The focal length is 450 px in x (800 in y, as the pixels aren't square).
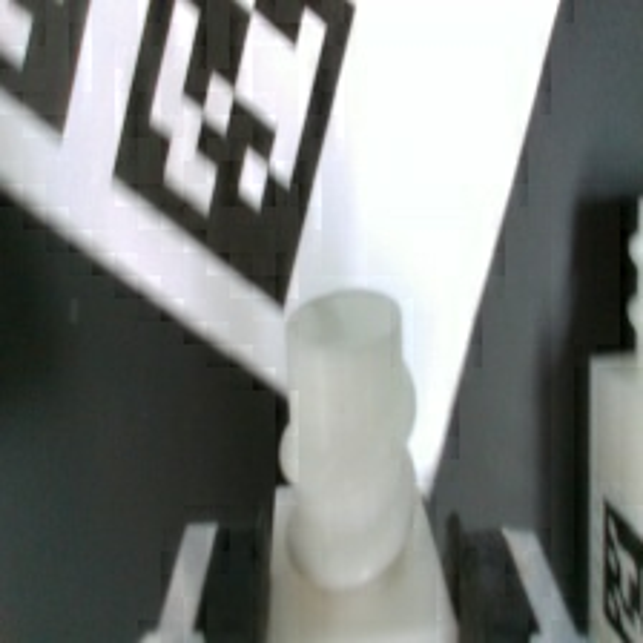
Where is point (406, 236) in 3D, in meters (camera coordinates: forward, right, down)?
(0.126, 0.022, -0.012)

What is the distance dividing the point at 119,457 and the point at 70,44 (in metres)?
0.062

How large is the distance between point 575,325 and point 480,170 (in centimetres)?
3.9

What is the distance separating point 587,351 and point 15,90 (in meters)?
0.160

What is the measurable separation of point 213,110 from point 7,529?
8.5 centimetres

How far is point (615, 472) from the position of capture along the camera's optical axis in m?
0.125

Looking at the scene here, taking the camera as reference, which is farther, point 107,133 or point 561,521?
point 561,521

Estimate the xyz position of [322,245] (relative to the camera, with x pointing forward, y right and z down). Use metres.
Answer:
(0.124, -0.001, -0.011)

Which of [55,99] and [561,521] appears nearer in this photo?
[55,99]

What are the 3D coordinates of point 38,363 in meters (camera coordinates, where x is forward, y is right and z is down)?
(0.120, -0.076, 0.007)

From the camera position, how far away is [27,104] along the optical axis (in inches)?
4.52

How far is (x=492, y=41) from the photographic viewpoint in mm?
123

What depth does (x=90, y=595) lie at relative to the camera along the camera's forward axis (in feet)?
0.416

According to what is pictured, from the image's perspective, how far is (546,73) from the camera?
0.126 meters

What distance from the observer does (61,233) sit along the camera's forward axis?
4.65 inches

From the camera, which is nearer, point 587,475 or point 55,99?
point 55,99

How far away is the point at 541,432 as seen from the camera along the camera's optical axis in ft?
0.440

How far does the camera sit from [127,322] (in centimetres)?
12.2

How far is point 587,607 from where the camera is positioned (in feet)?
0.459

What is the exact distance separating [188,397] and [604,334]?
0.394ft

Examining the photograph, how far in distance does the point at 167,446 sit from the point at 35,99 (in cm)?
6.0
